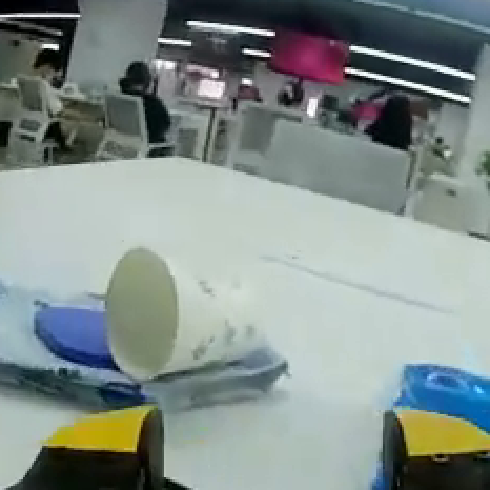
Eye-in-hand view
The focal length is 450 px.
How wide does the cup measure? Answer: 8.6cm.
